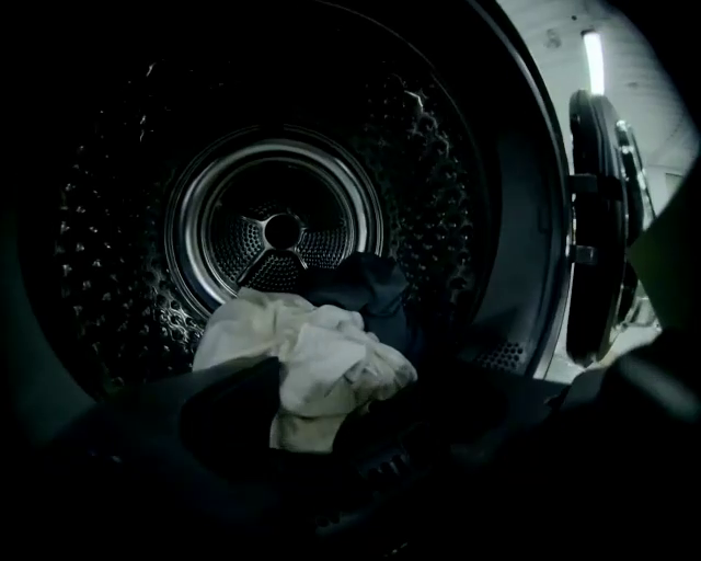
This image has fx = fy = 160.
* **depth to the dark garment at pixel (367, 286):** 24.4 centimeters
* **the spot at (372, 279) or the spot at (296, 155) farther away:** The spot at (296, 155)
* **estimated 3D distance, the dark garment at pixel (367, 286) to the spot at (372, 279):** 1.5 centimeters
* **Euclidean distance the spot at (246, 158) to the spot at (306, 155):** 15.7 centimeters
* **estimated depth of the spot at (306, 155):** 38.2 centimeters
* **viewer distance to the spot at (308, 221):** 43.7 centimeters
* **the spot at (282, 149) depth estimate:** 35.1 centimeters
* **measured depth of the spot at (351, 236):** 49.3 centimeters
